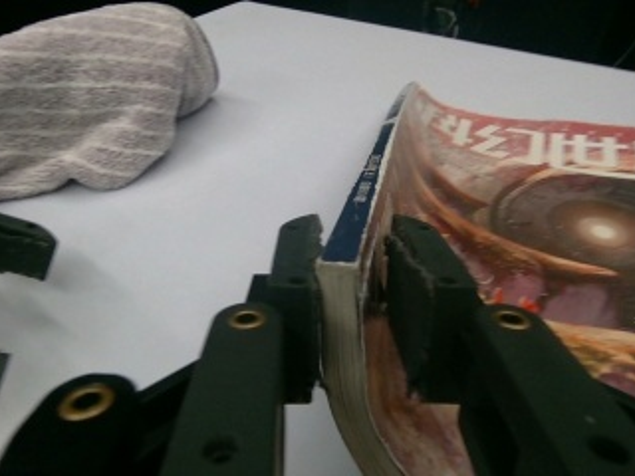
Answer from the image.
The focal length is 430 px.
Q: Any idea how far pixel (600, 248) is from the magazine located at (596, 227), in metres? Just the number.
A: 0.016
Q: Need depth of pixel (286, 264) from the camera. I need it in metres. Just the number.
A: 0.084
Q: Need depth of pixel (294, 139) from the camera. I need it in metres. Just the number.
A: 0.286
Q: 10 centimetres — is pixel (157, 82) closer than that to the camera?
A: no
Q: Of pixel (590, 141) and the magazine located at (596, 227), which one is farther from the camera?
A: pixel (590, 141)
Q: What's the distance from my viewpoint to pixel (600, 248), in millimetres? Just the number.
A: 195
